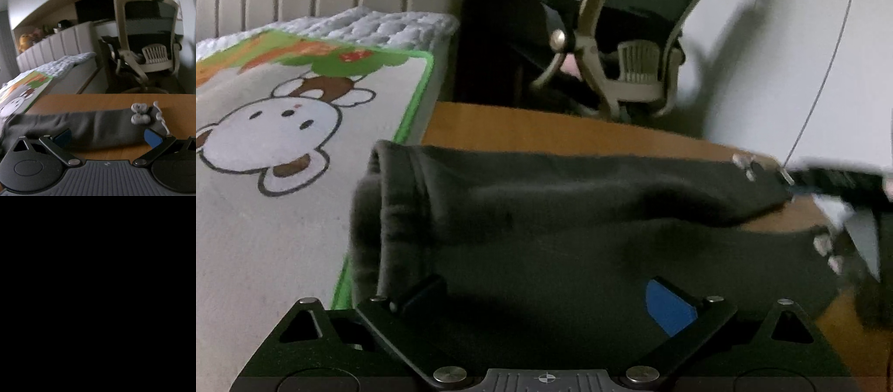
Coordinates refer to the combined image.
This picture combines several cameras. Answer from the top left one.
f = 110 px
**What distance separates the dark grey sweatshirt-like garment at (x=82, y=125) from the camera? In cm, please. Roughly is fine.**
21 centimetres, roughly.

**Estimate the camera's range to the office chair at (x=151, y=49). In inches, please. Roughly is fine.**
I'd say 24 inches.

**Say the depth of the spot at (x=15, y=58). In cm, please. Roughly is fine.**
I'd say 194 centimetres.

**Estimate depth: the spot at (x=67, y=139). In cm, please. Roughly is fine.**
The spot at (x=67, y=139) sits about 12 centimetres away.

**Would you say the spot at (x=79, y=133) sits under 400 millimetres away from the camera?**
Yes

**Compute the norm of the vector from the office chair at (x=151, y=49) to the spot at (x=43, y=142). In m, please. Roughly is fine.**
0.74 metres

